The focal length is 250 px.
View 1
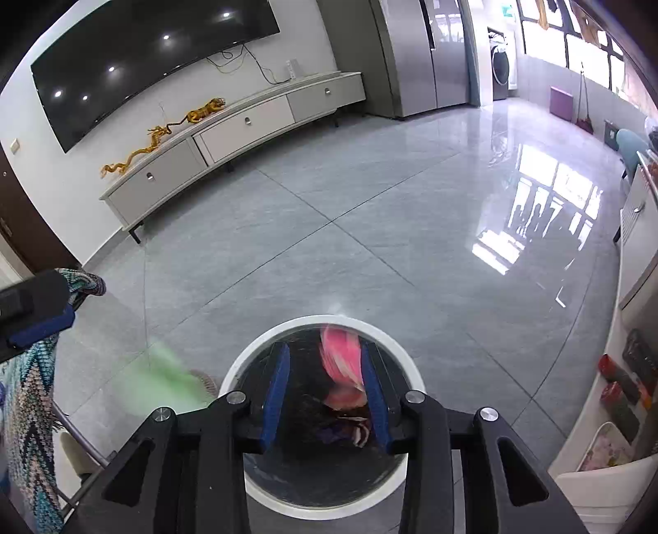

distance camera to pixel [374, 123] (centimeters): 146.5
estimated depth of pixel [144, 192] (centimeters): 110.0
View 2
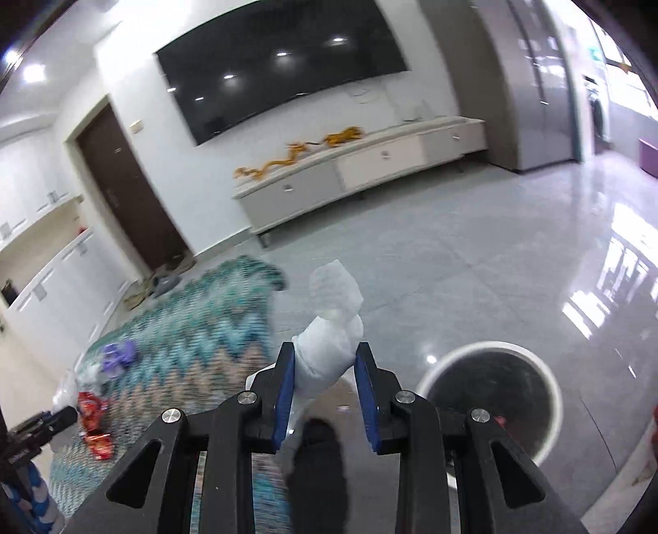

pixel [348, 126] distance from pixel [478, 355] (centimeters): 166.7
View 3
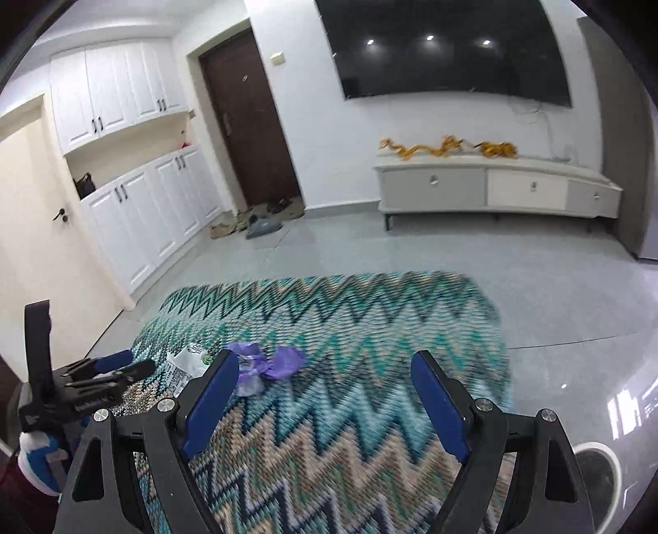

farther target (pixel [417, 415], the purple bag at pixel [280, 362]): purple bag at pixel [280, 362]
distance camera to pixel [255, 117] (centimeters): 201.7
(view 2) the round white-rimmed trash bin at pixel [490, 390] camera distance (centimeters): 38.9
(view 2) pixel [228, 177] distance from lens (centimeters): 156.9
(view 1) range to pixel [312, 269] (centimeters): 75.8
